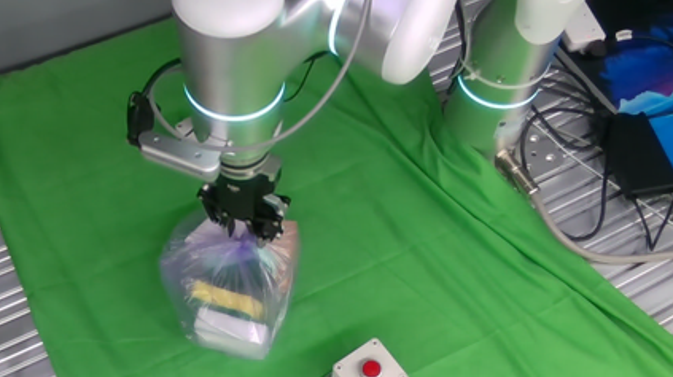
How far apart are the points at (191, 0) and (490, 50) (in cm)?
54.1
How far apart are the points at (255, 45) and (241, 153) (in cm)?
15.4
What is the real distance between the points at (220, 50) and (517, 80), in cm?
55.2
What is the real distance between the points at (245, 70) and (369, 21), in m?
0.122
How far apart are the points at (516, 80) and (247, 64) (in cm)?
52.3
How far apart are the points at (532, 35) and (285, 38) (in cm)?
44.4
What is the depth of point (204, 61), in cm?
65.1
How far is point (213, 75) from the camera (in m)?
0.664
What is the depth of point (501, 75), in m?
1.029
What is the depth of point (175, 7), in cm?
62.1
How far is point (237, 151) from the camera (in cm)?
76.7
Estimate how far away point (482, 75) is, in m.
1.045
